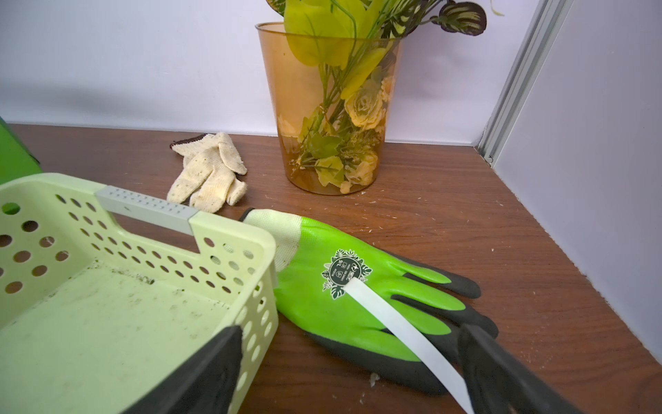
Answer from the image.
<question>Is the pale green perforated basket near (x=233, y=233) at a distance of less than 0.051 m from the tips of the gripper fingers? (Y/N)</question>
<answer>N</answer>
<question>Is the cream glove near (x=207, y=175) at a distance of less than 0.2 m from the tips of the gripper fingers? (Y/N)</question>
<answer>N</answer>
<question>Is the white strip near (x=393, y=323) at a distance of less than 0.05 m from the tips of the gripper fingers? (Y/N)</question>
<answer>N</answer>
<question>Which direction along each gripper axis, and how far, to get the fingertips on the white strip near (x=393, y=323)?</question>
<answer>0.040 m to the right, 0.060 m down, 0.056 m forward</answer>
